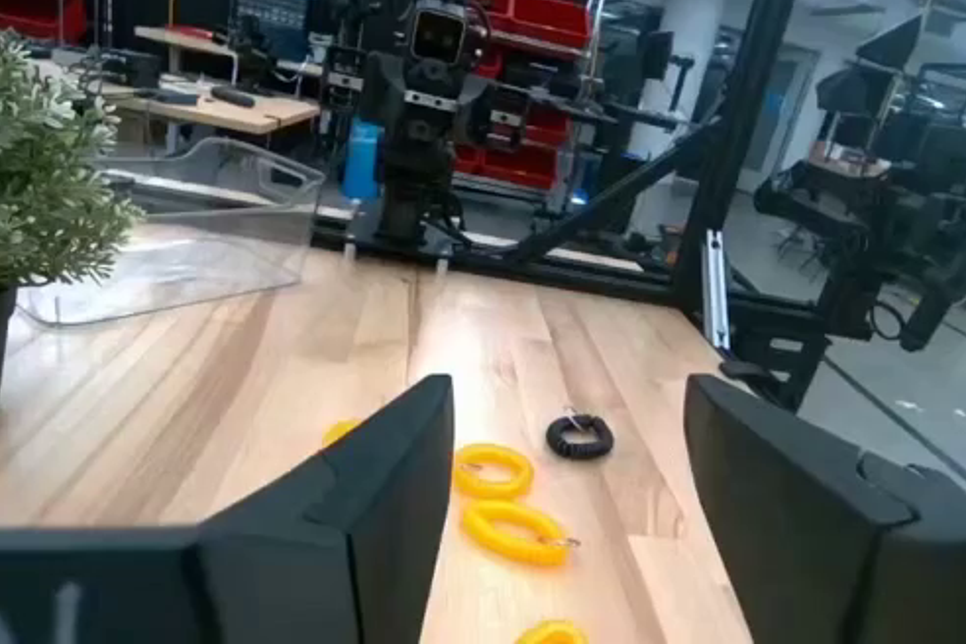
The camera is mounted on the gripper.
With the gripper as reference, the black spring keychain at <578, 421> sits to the right.
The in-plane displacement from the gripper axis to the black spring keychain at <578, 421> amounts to 3.6 centimeters right and 19.7 centimeters down.
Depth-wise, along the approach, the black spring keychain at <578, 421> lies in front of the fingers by 32.3 centimeters.
